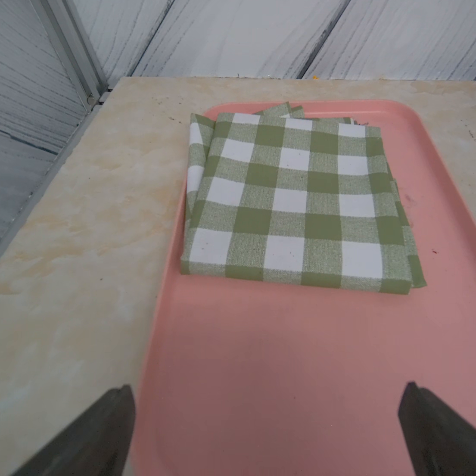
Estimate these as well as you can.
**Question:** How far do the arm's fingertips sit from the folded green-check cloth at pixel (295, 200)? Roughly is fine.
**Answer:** 0.14 metres

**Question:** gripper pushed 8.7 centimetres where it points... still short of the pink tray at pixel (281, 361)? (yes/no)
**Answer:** no

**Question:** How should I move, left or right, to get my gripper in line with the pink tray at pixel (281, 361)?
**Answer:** right

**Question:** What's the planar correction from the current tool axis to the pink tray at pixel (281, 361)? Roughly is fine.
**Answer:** 0.02 metres right and 0.05 metres down

